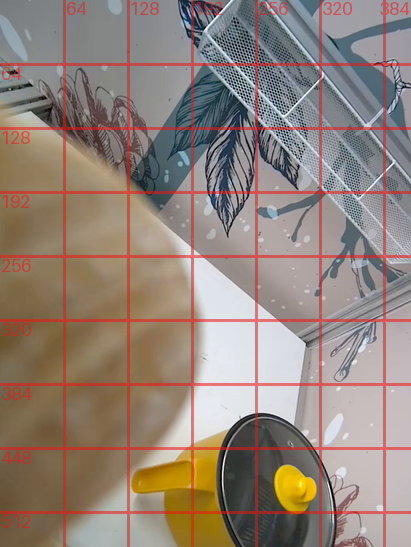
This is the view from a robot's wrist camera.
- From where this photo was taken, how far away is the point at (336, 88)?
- 539 millimeters
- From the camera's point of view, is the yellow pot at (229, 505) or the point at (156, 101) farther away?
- The point at (156, 101)
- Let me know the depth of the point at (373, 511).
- 401 millimeters
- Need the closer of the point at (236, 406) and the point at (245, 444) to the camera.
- The point at (245, 444)
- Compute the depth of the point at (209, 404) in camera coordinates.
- 488 millimeters
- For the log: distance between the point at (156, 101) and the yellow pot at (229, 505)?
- 675 millimeters
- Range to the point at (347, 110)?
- 555 millimeters
